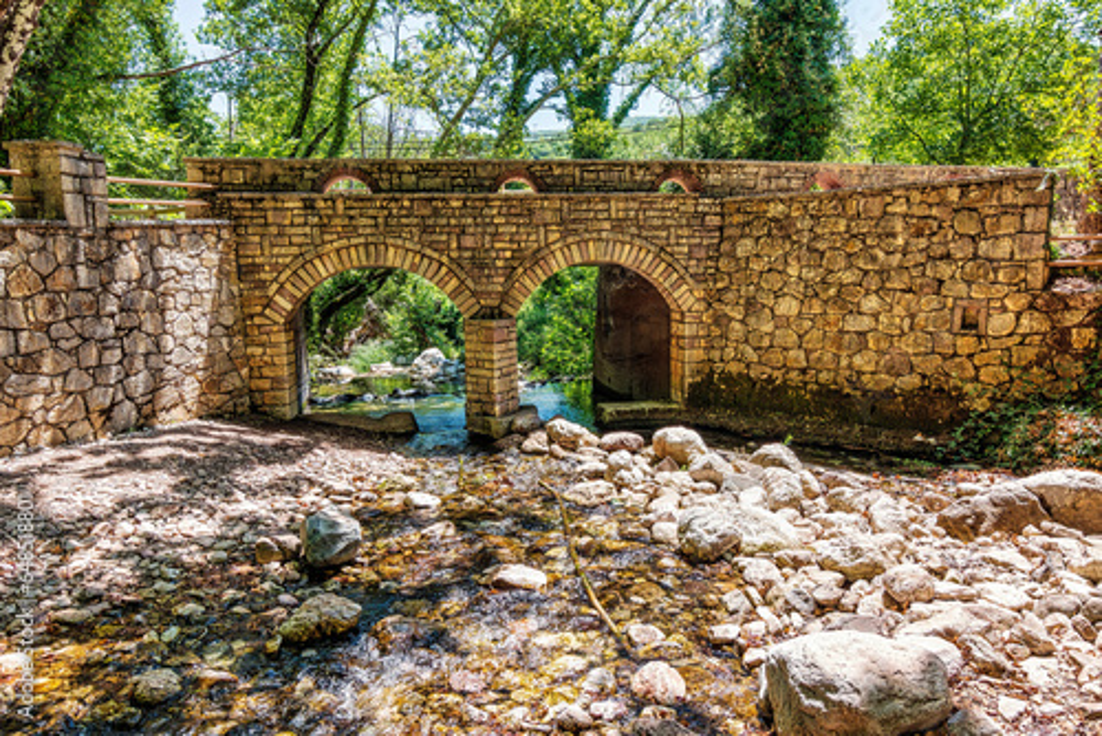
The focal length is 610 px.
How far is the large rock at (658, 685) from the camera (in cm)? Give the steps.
Edges: (630, 683), (685, 683)
Physical size ≈ 29.9 cm
Size in the image = 685 − 630 = 55 px
Distance = focal length × physical size / size in the image = 610 × 29.9 / 55 = 331.6 cm
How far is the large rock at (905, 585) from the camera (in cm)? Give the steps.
Edges: (882, 584), (934, 584)
Physical size ≈ 32.5 cm
Size in the image = 934 − 882 = 52 px
Distance = focal length × physical size / size in the image = 610 × 32.5 / 52 = 381.2 cm
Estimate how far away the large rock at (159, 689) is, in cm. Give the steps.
Edges: (132, 687), (181, 687)
Physical size ≈ 25.4 cm
Size in the image = 181 − 132 = 49 px
Distance = focal length × physical size / size in the image = 610 × 25.4 / 49 = 316.2 cm
